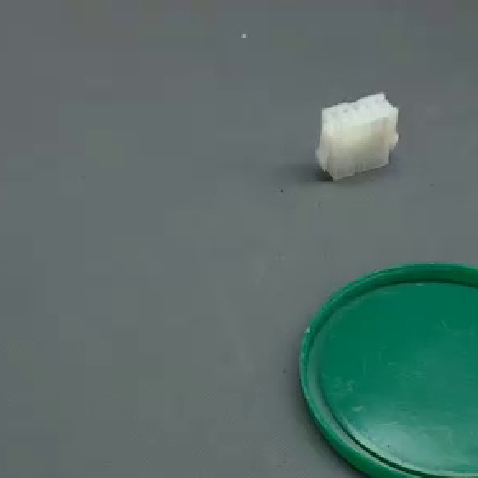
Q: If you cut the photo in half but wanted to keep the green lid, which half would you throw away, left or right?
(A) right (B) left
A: (B) left
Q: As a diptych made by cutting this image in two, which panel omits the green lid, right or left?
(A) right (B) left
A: (B) left
